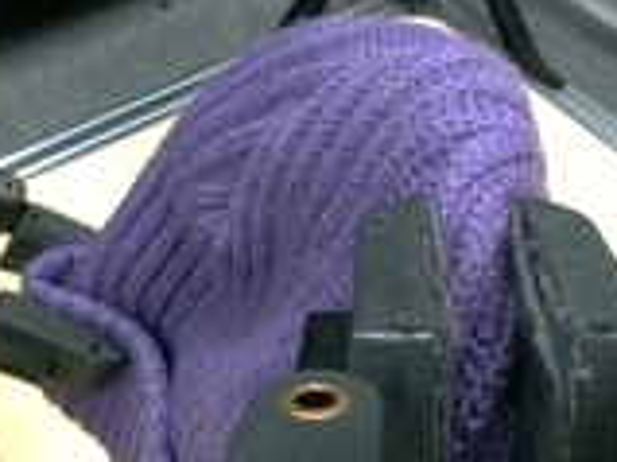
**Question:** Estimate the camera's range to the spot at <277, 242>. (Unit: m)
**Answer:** 0.160 metres.

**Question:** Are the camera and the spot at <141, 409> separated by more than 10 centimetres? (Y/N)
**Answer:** Y.

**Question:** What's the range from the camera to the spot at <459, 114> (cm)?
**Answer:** 12.9 centimetres.

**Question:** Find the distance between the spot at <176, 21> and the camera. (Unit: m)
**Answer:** 1.679 metres.

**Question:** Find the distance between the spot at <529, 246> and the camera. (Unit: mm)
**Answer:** 96 millimetres.

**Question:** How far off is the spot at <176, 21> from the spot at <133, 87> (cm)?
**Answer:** 20.2 centimetres.

